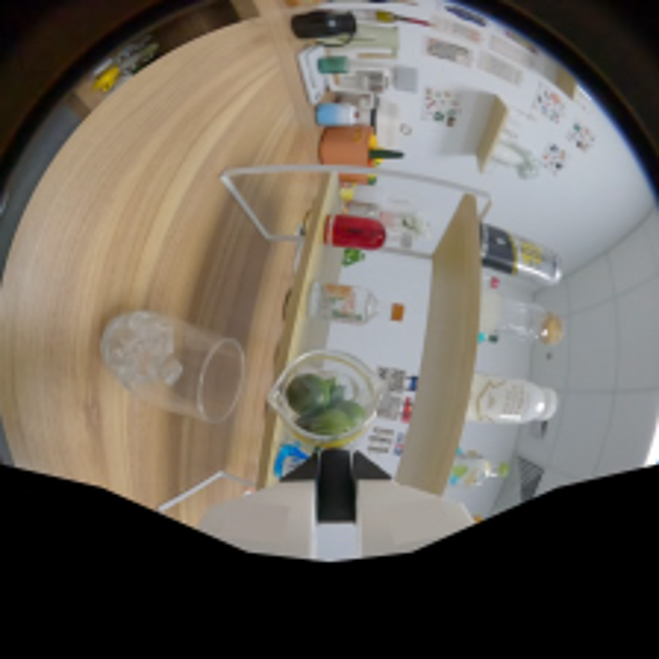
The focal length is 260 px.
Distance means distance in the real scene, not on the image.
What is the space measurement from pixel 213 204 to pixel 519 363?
2506 millimetres

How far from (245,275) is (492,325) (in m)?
0.387

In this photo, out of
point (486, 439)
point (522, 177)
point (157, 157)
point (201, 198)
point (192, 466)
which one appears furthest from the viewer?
point (486, 439)

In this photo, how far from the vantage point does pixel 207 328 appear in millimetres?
343

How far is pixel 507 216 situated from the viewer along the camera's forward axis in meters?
1.103

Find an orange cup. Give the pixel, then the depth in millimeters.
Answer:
[345,145], 604 millimeters

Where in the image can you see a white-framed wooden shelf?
(448,316)

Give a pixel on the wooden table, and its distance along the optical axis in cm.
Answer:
[148, 207], 18.4 cm

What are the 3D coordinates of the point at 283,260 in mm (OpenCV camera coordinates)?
(-109, -169, 591)

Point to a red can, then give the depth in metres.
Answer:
(357, 230), 0.264 metres

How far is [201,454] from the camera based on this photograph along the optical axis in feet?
1.155

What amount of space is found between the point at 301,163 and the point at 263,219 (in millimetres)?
244

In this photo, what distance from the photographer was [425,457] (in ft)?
0.848

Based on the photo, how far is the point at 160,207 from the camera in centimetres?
20.0

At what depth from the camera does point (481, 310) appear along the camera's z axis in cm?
23.1

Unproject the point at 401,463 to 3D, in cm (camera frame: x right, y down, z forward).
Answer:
(11.5, 21.1, 36.1)

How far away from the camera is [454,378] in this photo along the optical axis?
231mm

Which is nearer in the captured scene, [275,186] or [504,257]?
[504,257]

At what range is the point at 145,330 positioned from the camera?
0.500ft

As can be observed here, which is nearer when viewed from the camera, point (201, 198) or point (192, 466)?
point (201, 198)

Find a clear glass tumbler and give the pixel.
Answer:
[177, 360]

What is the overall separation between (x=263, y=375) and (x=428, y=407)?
1.328ft

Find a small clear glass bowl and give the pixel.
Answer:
[328,395]
